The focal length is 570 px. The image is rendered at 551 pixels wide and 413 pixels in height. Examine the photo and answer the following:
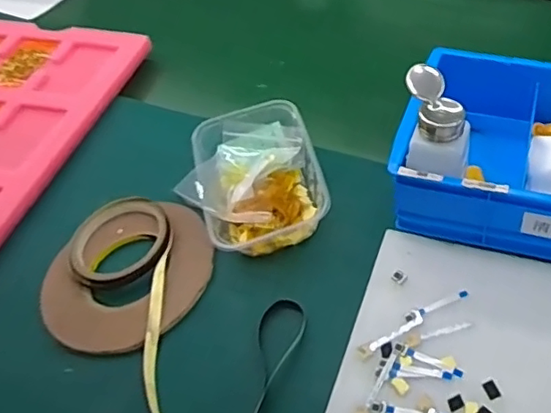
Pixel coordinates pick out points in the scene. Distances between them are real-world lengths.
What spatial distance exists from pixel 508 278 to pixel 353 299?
0.469 feet

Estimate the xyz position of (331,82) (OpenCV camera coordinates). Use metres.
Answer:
(0.106, -0.234, 1.058)

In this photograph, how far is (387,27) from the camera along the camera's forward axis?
98.5 cm

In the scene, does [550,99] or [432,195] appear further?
[550,99]

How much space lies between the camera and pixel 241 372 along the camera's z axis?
0.52m

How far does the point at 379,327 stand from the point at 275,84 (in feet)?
2.24

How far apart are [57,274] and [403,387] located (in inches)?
13.77

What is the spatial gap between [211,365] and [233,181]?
0.595ft

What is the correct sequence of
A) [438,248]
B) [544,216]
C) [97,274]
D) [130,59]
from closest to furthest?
1. [544,216]
2. [438,248]
3. [97,274]
4. [130,59]

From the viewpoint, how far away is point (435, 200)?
1.692 ft

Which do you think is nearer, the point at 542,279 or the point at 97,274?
the point at 542,279

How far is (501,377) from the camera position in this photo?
455 mm

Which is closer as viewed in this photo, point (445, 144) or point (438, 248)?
point (445, 144)

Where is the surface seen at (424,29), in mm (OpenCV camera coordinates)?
(261, -313, 953)

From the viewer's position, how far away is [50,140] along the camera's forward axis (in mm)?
738

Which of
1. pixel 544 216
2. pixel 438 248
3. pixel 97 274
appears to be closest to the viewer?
pixel 544 216

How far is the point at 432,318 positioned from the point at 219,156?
29.1cm

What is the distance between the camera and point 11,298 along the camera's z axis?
0.65m

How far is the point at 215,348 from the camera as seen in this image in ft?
1.78

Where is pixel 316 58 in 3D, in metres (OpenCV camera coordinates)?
(0.078, -0.279, 1.058)

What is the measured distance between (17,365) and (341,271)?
29.8 centimetres

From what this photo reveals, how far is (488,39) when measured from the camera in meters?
0.89

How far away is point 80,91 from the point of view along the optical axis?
77.8 cm
